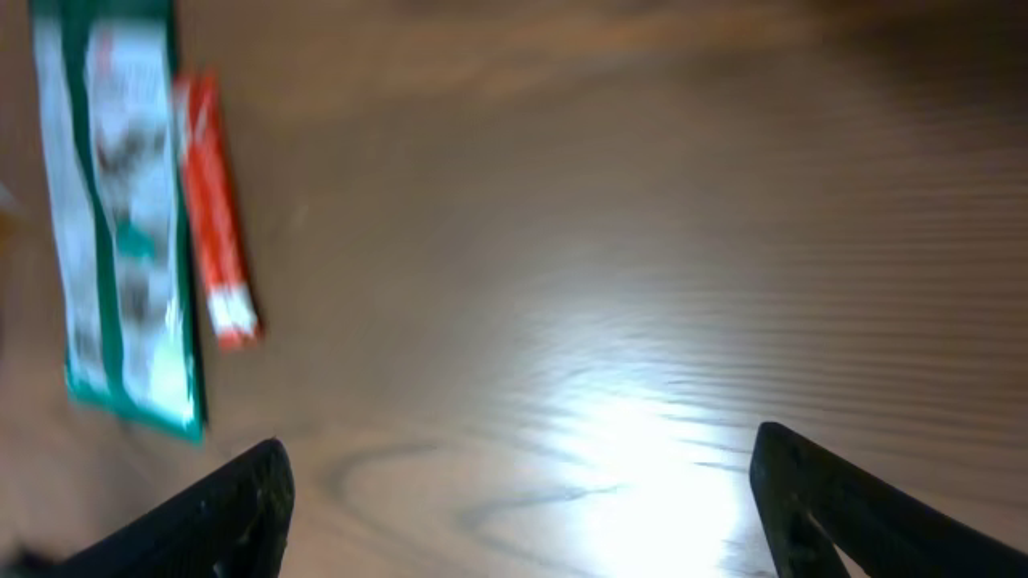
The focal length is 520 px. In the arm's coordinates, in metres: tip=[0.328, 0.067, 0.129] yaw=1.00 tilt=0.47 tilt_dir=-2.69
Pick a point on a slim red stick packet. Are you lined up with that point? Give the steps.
Slim red stick packet: at (198, 114)
Where the gripper would land: (642, 311)
Offset right in the image ≈ -0.251 m
Offset up in the image ≈ 0.092 m
Image right, in the arm's axes = (cos(yaw), sin(yaw)) = (cos(1.00), sin(1.00)) = (0.540, 0.841)
Image up, in the arm's axes = (-sin(yaw), cos(yaw)) = (-0.841, 0.540)
Move = offset right × image right + offset up × image up = -0.251 × (0.540, 0.841) + 0.092 × (-0.841, 0.540) = (-0.213, -0.161) m
Target = tip + move = (0.328, 0.067) + (-0.213, -0.161) = (0.115, -0.094) m
Distance to move = √((-0.213)² + (-0.161)²) = 0.267 m
Lined up (within 0.02 m)? 0.267 ≥ 0.02, so no
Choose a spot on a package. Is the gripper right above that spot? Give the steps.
Package: at (101, 39)
Where the gripper would land: (642, 311)
Offset right in the image ≈ -0.320 m
Offset up in the image ≈ 0.138 m
Image right, in the arm's axes = (cos(yaw), sin(yaw)) = (cos(1.00), sin(1.00)) = (0.540, 0.841)
Image up, in the arm's axes = (-sin(yaw), cos(yaw)) = (-0.841, 0.540)
Move = offset right × image right + offset up × image up = -0.320 × (0.540, 0.841) + 0.138 × (-0.841, 0.540) = (-0.289, -0.195) m
Target = tip + move = (0.328, 0.067) + (-0.289, -0.195) = (0.039, -0.128) m
Distance to move = √((-0.289)² + (-0.195)²) = 0.349 m
Lined up (within 0.02 m)? 0.349 ≥ 0.02, so no
